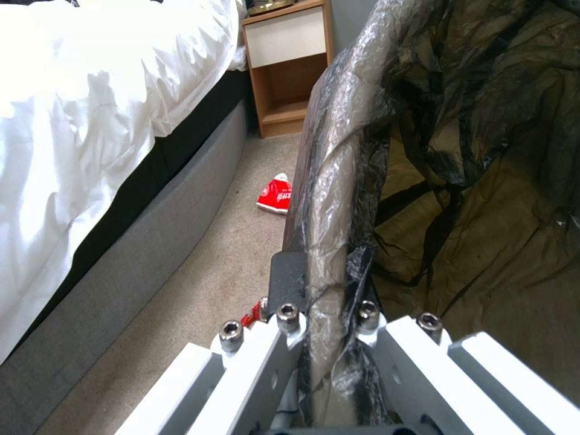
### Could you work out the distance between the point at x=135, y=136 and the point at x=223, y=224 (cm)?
38.4 centimeters

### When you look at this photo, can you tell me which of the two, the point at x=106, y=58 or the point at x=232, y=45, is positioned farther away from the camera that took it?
the point at x=232, y=45

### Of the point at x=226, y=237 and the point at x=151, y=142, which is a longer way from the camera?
the point at x=226, y=237

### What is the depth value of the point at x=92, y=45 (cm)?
50.4 centimeters

